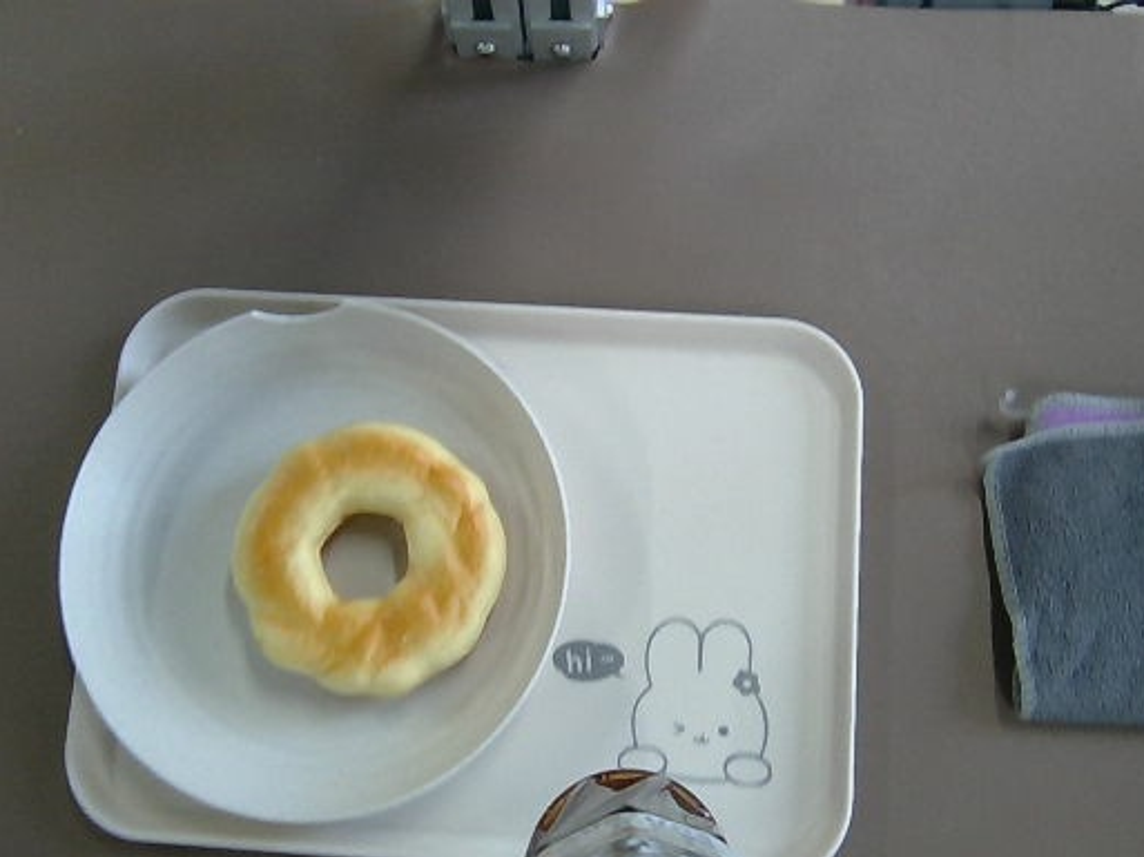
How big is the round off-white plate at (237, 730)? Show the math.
True span: about 19.8 cm
Edges: (60, 595), (565, 533)
Apparent span = sqrt((565 - 60)^2 + (595 - 533)^2) = 509 px
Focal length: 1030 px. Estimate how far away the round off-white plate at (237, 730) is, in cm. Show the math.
Depth = focal length * true span / apparent span = 1030 * 19.8 / 509 = 40.1 cm
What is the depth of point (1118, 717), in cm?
39.5
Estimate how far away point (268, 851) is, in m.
0.410
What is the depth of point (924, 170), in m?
0.440
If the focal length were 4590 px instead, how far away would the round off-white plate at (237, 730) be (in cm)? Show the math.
Depth = focal length * true span / apparent span = 4590 * 19.8 / 509 = 178.6 cm
